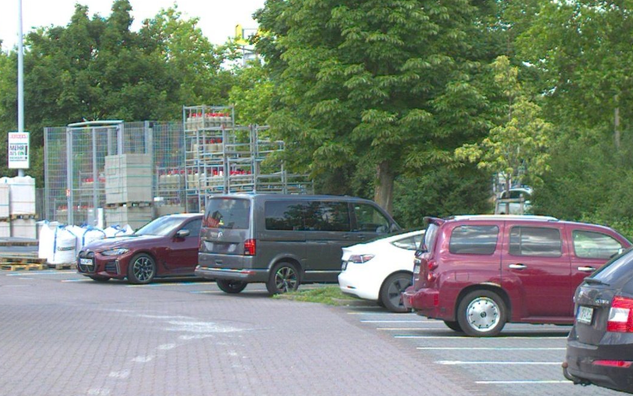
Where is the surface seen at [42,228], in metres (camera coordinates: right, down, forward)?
(-7.82, 0.87, 58.93)

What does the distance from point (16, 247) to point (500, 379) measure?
102 feet

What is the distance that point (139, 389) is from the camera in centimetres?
1860

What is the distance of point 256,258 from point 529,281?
516 inches

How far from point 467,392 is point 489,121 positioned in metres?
28.1

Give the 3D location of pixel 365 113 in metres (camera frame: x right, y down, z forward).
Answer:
(1.12, -1.93, 47.26)

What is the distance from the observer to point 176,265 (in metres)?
43.6

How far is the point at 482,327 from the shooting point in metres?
26.6

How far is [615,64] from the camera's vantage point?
68.6 meters

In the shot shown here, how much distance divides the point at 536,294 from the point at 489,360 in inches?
167

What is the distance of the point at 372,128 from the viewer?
46.5 m

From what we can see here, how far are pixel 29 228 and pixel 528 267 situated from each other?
3371 centimetres

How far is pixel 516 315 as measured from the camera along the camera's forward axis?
26.7 meters

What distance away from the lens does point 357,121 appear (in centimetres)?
4775

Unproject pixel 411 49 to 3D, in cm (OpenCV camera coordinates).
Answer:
(214, -333, 4685)

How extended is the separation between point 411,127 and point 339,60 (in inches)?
109

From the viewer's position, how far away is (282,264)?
39.1m

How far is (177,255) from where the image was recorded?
43615 mm
